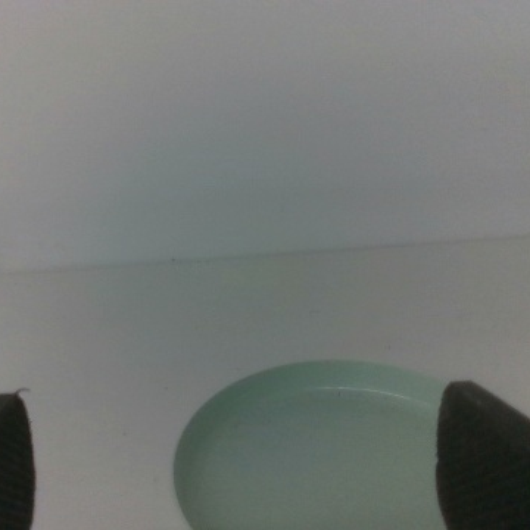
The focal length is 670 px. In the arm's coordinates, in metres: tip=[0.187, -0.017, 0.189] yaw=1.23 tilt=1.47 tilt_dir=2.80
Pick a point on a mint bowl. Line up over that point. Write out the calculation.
Mint bowl: at (334, 440)
Spot straight below the gripper: below the image
Offset right in the image ≈ 0.064 m
Offset up in the image ≈ 0.219 m
Image right, in the arm's axes = (cos(yaw), sin(yaw)) = (cos(1.23), sin(1.23)) = (0.334, 0.942)
Image up, in the arm's axes = (-sin(yaw), cos(yaw)) = (-0.942, 0.334)
Move = offset right × image right + offset up × image up = 0.064 × (0.334, 0.942) + 0.219 × (-0.942, 0.334) = (-0.185, 0.133) m
Goal = tip + move = (0.187, -0.017) + (-0.185, 0.133) = (0.002, 0.116) m
Distance to move = √((-0.185)² + 0.133²) = 0.228 m
Lined up before moving (within 0.02 m)? 0.228 ≥ 0.02, so no
